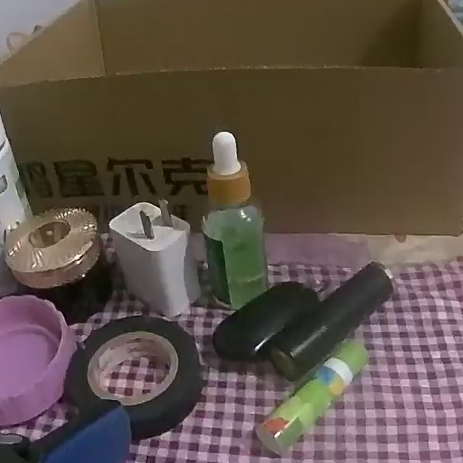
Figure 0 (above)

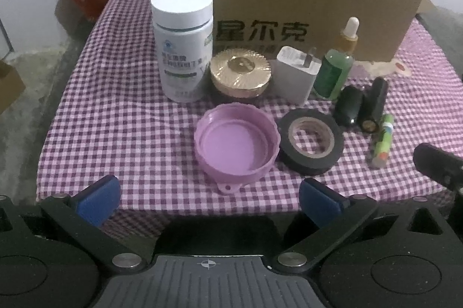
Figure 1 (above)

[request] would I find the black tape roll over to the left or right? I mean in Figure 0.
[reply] left
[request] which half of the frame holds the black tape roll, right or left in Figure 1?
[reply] right
